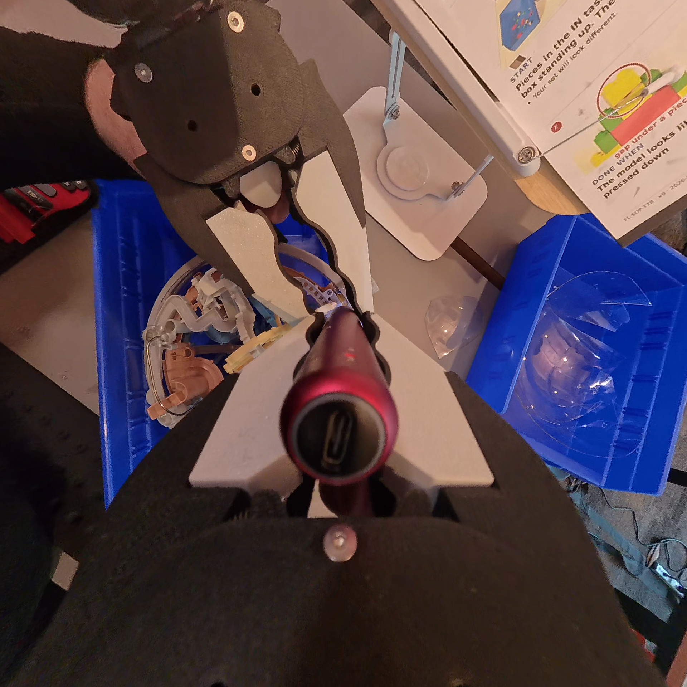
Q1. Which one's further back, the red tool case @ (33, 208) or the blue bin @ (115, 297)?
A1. The red tool case

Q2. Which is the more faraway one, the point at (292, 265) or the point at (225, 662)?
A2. The point at (292, 265)

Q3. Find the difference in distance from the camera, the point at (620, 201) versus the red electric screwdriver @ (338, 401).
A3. Roughly 0.176 metres

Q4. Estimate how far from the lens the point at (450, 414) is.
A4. Roughly 0.079 metres

